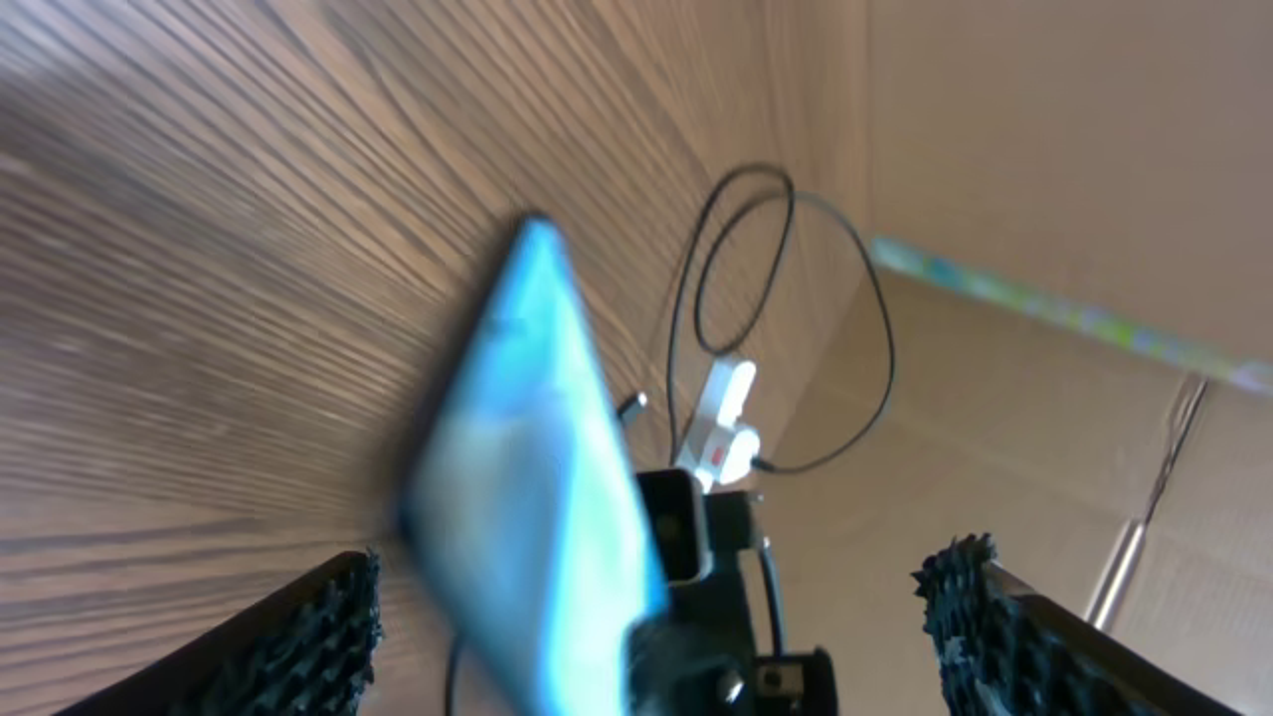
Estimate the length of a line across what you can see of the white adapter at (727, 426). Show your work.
Real size: about 6.3 cm
Endpoints: (695, 414), (759, 438)
Size in the image = sqrt((759 - 695)^2 + (438 - 414)^2) = 68 px
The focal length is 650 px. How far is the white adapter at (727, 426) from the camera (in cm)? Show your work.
Depth = focal length * real size / size in the image = 650 * 6.3 / 68 = 60.2 cm
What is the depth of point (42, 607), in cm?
19.3
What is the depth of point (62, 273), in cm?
16.6
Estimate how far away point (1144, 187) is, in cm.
62.1
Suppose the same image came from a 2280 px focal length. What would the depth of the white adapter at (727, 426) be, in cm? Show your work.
Depth = focal length * real size / size in the image = 2280 * 6.3 / 68 = 211.2 cm
